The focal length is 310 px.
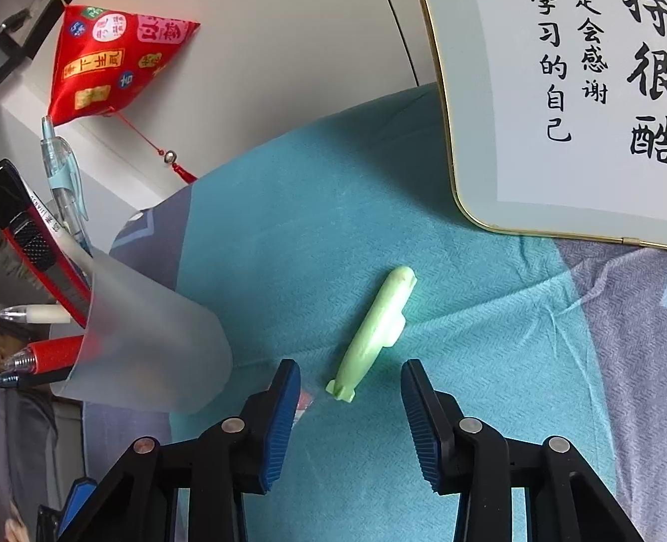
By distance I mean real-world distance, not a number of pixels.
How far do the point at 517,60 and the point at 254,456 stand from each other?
159mm

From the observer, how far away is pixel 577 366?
0.097 m

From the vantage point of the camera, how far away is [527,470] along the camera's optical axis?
0.058 m

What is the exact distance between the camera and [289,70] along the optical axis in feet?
1.206

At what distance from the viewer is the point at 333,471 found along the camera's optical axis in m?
0.123

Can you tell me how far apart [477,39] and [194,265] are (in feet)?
0.751

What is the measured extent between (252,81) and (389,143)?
30.9 cm

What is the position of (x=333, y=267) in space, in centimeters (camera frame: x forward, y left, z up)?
(16.8, 0.0, 0.2)

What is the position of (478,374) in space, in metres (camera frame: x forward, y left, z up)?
(0.116, -0.062, -0.044)

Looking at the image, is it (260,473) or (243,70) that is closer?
(260,473)

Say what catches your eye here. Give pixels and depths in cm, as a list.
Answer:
- teal cloth (302,226): 19.0 cm

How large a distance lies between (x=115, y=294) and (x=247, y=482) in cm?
9.7

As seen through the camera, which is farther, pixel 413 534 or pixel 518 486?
pixel 413 534

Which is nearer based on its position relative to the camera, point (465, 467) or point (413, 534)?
point (465, 467)

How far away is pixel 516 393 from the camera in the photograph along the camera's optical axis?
0.346ft

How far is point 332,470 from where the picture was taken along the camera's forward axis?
0.404ft

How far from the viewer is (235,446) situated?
0.070m

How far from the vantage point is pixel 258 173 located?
0.237 metres
